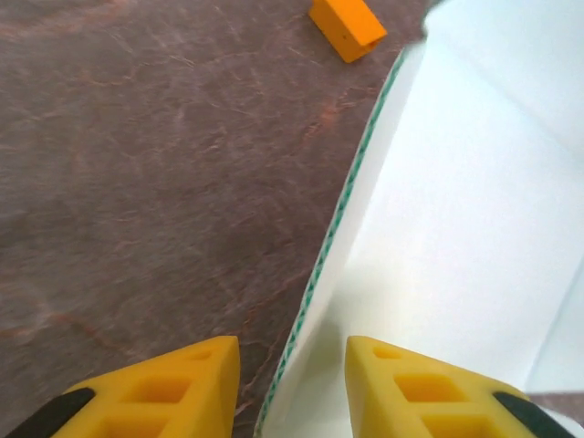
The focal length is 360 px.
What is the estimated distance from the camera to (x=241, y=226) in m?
0.150

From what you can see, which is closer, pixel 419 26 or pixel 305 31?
pixel 305 31

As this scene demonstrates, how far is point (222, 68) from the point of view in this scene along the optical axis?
0.172 meters

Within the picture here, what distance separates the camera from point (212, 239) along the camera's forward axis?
0.143m

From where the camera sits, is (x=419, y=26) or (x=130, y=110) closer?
(x=130, y=110)

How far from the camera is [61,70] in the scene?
0.135 m

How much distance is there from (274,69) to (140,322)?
13.9 cm

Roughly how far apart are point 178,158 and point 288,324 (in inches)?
3.21

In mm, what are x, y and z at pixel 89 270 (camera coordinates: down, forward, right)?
(17, 119, -66)

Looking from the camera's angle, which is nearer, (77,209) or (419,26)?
(77,209)

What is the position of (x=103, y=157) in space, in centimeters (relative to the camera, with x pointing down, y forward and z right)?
(-2.3, 13.3, -6.8)

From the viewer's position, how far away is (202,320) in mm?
131

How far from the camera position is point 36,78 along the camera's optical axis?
0.130 m

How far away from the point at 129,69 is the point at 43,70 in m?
0.031

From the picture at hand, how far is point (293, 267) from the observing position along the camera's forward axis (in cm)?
15.6

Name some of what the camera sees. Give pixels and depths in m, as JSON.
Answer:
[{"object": "small orange cube", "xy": [347, 28], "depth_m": 0.206}]

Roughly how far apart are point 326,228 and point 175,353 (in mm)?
105

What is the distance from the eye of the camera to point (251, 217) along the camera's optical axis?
15.4 centimetres
